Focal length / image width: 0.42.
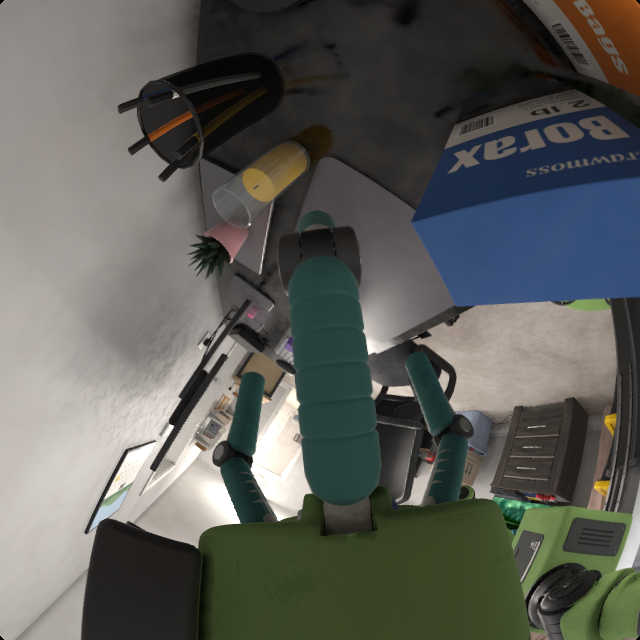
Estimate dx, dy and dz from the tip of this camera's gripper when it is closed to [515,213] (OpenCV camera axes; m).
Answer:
(0.070, -0.049, -0.053)

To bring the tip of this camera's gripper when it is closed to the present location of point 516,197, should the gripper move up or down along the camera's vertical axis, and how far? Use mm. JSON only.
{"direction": "up", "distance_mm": 53}

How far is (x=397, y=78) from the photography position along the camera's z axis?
6.85 inches

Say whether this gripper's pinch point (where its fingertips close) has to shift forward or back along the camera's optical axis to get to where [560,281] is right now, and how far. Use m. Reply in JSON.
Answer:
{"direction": "back", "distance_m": 0.045}

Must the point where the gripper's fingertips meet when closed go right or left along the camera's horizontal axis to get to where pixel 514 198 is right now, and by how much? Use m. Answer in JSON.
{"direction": "right", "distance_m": 0.067}

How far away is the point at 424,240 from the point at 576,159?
84mm

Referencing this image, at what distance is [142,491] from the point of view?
1.432m

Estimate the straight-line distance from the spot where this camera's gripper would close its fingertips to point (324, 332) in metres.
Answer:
0.089

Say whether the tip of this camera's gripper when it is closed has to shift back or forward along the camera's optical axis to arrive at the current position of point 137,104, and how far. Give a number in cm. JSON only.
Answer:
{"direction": "forward", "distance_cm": 1.8}

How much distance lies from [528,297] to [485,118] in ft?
0.545

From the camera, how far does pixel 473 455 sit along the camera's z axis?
2185mm

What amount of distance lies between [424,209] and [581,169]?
7.5cm

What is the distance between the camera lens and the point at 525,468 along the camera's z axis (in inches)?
55.75

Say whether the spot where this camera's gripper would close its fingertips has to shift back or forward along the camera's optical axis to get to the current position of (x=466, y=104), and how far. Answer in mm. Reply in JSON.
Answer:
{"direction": "forward", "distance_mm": 31}

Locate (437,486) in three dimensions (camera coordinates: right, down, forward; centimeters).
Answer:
(4.3, 6.1, 7.9)

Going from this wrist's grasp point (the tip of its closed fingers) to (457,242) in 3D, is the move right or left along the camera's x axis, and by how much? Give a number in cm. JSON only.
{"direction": "right", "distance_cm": 5.7}

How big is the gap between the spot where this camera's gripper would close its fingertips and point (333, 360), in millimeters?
90

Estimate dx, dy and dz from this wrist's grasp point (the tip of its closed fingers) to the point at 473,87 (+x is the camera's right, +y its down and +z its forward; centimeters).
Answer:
(12.8, -21.0, 1.3)

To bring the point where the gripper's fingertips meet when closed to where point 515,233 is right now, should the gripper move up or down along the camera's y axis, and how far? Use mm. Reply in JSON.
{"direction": "up", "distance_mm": 43}

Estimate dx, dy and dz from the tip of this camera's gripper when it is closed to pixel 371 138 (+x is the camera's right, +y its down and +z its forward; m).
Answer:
(0.051, -0.205, 0.113)
